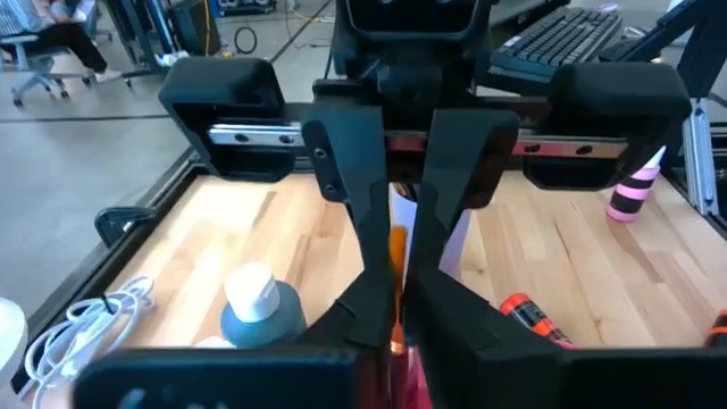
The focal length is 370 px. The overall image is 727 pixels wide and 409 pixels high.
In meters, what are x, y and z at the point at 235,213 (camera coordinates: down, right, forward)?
(0.007, -0.191, 0.534)

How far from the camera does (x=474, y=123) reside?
12.2cm

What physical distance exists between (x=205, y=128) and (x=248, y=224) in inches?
14.62

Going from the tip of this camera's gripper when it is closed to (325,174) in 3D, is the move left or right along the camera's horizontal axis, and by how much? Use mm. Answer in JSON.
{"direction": "left", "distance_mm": 27}

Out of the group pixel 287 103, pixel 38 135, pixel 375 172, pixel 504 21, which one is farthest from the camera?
pixel 38 135

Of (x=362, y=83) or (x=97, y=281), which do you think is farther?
(x=97, y=281)

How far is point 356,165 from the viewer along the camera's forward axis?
128mm

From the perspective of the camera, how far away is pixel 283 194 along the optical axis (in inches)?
21.99

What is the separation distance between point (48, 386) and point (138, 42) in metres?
4.464

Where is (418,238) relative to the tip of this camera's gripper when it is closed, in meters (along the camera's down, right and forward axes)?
(-0.009, 0.007, 0.010)

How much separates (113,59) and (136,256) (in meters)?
4.661

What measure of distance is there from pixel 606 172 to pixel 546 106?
0.157 ft

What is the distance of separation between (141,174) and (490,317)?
2.728 metres

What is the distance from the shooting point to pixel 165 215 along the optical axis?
1.768 feet

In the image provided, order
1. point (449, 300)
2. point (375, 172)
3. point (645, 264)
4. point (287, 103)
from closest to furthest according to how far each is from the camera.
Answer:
point (449, 300), point (375, 172), point (287, 103), point (645, 264)

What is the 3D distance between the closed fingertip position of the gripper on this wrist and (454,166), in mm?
42

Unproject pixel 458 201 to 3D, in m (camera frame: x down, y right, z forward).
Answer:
(-0.002, 0.031, 0.123)

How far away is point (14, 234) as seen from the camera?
194.8 centimetres

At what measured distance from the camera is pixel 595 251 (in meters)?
0.422

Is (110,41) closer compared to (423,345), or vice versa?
(423,345)

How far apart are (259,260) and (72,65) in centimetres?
454.4

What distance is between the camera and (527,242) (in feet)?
1.450

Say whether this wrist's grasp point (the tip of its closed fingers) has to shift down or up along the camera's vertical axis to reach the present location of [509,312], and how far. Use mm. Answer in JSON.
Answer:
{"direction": "down", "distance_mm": 78}

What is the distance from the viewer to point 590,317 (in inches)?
14.04

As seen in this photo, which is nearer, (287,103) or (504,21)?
(287,103)

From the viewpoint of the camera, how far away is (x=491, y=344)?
59mm

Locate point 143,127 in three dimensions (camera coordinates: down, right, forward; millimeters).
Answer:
(-640, -1783, 2916)
